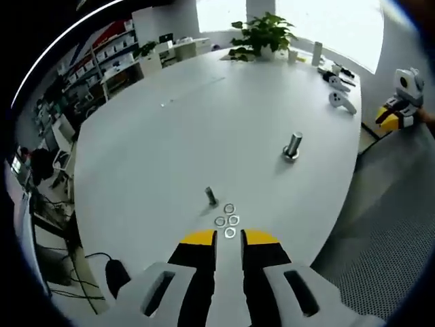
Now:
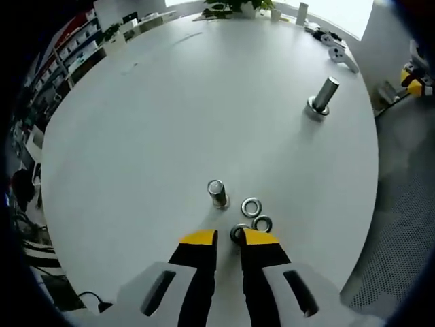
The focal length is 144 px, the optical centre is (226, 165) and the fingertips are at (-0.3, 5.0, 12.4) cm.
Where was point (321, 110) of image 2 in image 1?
[293, 155]
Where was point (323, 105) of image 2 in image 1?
[294, 152]
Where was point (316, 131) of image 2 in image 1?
[286, 171]
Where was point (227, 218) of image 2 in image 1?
[215, 213]
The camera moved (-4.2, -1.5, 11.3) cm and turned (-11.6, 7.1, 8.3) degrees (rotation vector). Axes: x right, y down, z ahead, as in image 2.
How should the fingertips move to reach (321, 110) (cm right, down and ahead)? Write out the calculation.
Match in image 1: (293, 155)
Lens distortion: too large to triangulate
Estimated depth ≈ 15.7 cm
Right of the camera ≈ 13.3 cm
Down from the camera ≈ -7.8 cm
From the fingertips = (right, down, depth) - fingertips = (13.3, -7.8, 15.7) - (-0.3, 5.0, 12.4) = (13.6, -12.8, 3.3) cm
Is that point where the fingertips would close? no
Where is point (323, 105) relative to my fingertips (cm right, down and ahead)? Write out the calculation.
Match in image 1: (294, 152)
Lens distortion: too large to triangulate
Estimated depth ≈ 14.9 cm
Right of the camera ≈ 13.2 cm
Down from the camera ≈ -8.2 cm
From the fingertips = (right, down, depth) - fingertips = (13.2, -8.2, 14.9) - (-0.3, 5.0, 12.4) = (13.5, -13.2, 2.5) cm
Is that point where the fingertips would close? no
